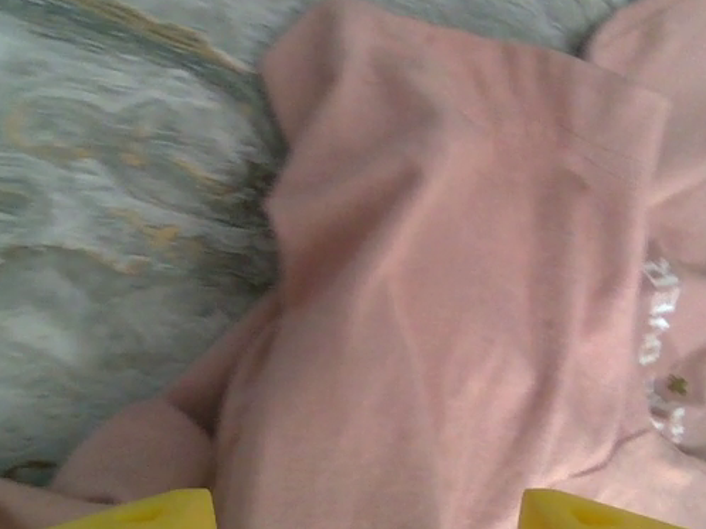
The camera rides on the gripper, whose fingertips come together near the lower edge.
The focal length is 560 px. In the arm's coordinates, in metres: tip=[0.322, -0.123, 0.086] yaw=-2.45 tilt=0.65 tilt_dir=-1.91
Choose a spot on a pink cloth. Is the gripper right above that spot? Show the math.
Pink cloth: at (349, 389)
Going straight down, the gripper lands at: (301, 471)
Offset right in the image ≈ 0.012 m
Offset up in the image ≈ 0.015 m
Image right, in the arm's axes = (cos(yaw), sin(yaw)) = (cos(-2.45), sin(-2.45)) = (-0.770, -0.638)
Image up, in the arm's axes = (-sin(yaw), cos(yaw)) = (0.638, -0.770)
Move = offset right · image right + offset up · image up = 0.012 · (-0.770, -0.638) + 0.015 · (0.638, -0.770) = (0.000, -0.019) m
New position = tip + move = (0.322, -0.123) + (0.000, -0.019) = (0.322, -0.142) m
Length of the move = √(0.000² + (-0.019)²) = 0.019 m
Lined up (within 0.02 m)? 0.019 < 0.02, so yes
